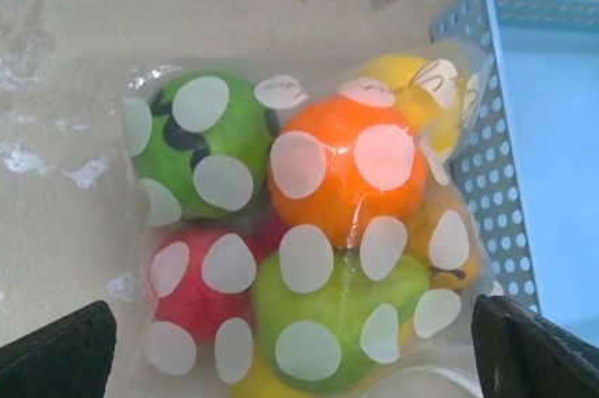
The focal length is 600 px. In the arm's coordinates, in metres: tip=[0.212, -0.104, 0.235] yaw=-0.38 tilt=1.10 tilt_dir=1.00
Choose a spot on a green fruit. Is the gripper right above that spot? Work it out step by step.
Green fruit: at (327, 329)
Going straight down, the gripper lands at: (199, 321)
Error right in the image ≈ 0.047 m
Error up in the image ≈ -0.004 m
Image right, in the arm's axes = (cos(yaw), sin(yaw)) = (cos(-0.38), sin(-0.38)) = (0.929, -0.371)
Image up, in the arm's axes = (-sin(yaw), cos(yaw)) = (0.371, 0.929)
Move = error right × image right + error up × image up = 0.047 × (0.929, -0.371) + (-0.004) × (0.371, 0.929) = (0.042, -0.021) m
Target = tip + move = (0.212, -0.104) + (0.042, -0.021) = (0.254, -0.125) m
Length of the move = √(0.042² + (-0.021)²) = 0.047 m
Lined up (within 0.02 m)? 0.047 ≥ 0.02, so no
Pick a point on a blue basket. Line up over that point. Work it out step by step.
Blue basket: at (595, 167)
Going straight down, the gripper lands at: (199, 321)
Error right in the image ≈ 0.334 m
Error up in the image ≈ 0.134 m
Image right, in the arm's axes = (cos(yaw), sin(yaw)) = (cos(-0.38), sin(-0.38)) = (0.929, -0.371)
Image up, in the arm's axes = (-sin(yaw), cos(yaw)) = (0.371, 0.929)
Move = error right × image right + error up × image up = 0.334 × (0.929, -0.371) + 0.134 × (0.371, 0.929) = (0.360, 0.001) m
Target = tip + move = (0.212, -0.104) + (0.360, 0.001) = (0.572, -0.103) m
Length of the move = √(0.360² + 0.001²) = 0.360 m
Lined up before moving (within 0.02 m)? 0.360 ≥ 0.02, so no
